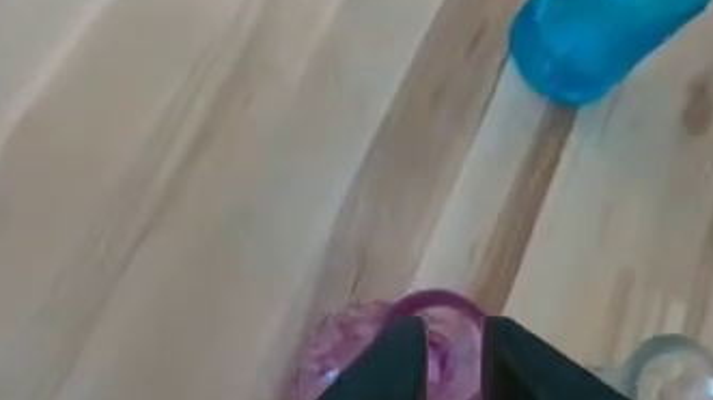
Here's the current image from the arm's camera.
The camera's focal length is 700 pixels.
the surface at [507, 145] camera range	0.344 meters
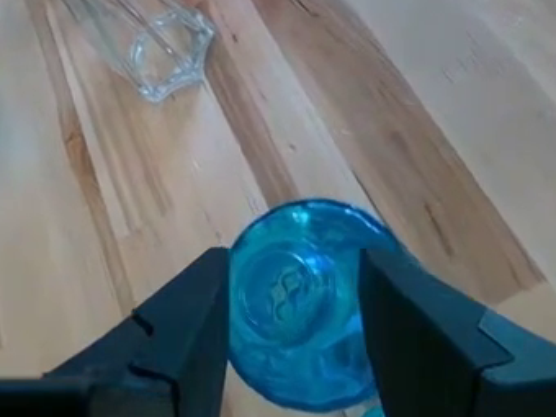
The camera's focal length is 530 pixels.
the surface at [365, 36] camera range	0.271 meters
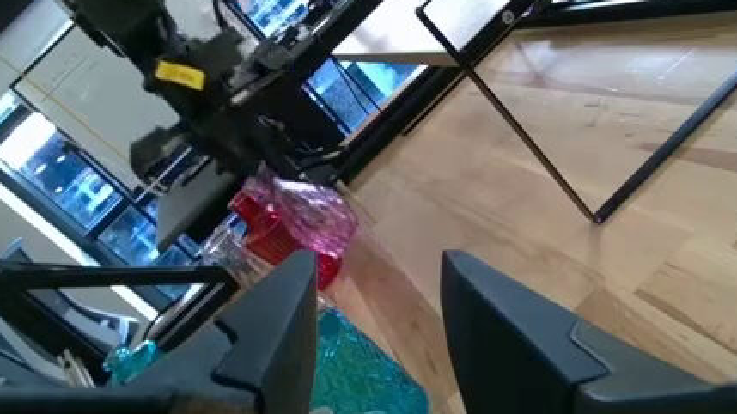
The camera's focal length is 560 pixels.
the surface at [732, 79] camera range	0.377 meters
